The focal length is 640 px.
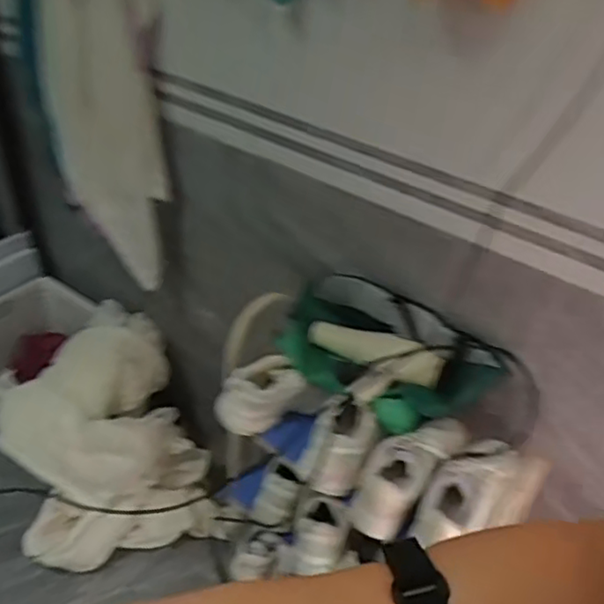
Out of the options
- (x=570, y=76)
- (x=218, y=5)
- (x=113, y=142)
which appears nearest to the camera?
(x=570, y=76)

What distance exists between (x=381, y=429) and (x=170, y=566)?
2.590ft

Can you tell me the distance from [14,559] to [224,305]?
79.7cm

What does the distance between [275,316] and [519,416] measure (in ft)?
1.54

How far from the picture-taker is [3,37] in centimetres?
138.4

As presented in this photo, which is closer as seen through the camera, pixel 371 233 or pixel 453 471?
pixel 453 471

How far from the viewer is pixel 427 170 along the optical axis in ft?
3.14

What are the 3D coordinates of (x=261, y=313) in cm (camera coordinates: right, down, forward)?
(-7.8, 2.3, 121.1)

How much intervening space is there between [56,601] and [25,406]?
1.494 feet

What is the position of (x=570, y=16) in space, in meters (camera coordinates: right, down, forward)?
(0.370, -0.395, 0.881)

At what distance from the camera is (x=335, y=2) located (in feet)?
2.94

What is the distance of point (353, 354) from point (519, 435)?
1.042 feet

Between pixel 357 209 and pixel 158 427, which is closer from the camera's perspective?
pixel 357 209

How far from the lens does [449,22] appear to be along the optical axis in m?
0.85

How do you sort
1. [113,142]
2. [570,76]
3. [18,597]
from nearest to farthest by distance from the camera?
[570,76], [113,142], [18,597]

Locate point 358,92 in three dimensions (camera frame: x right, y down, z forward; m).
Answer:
(0.096, -0.356, 1.081)

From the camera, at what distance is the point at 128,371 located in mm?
1542

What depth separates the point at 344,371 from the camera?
3.485 feet

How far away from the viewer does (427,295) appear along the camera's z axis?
3.544 feet

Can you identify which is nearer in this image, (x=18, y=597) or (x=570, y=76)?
(x=570, y=76)

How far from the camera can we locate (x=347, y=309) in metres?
1.16

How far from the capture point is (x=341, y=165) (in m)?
1.03

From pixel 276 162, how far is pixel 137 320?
665 mm
